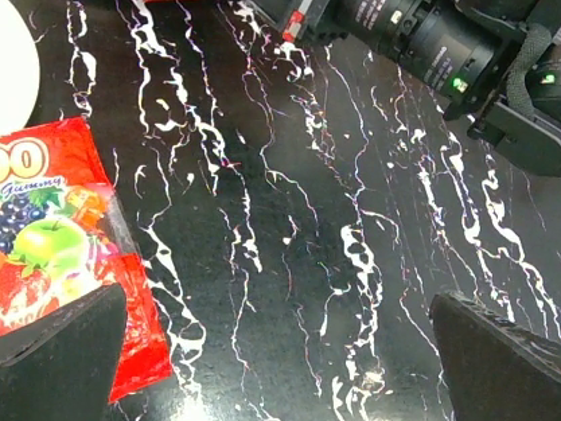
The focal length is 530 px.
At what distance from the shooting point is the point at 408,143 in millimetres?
508

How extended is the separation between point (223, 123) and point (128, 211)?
0.114 m

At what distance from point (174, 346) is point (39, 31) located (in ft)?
0.883

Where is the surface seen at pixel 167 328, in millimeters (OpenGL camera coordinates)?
(-78, -82, -361)

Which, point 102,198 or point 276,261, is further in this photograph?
point 276,261

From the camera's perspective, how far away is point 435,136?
52.4cm

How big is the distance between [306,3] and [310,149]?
0.479ft

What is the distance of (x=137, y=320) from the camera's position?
296mm

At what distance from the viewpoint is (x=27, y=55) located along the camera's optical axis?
1.290ft

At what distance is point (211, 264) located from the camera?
39.1 cm

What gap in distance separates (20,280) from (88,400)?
0.624ft

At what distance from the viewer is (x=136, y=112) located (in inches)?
16.55

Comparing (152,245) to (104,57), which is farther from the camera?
(104,57)

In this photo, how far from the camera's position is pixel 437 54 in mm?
322

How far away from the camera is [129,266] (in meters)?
0.303

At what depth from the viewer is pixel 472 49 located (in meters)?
0.313

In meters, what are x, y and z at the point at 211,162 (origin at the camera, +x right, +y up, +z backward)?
(-0.055, 0.039, -0.426)

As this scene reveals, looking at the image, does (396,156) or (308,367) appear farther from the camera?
(396,156)

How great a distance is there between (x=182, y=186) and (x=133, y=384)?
157mm

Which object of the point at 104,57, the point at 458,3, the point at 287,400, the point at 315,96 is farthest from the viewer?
the point at 315,96

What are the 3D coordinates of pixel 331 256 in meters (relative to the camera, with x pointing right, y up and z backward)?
(0.042, -0.038, -0.428)

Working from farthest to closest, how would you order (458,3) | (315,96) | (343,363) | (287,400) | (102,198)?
(315,96) → (343,363) → (287,400) → (102,198) → (458,3)

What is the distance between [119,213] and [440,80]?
0.706 feet
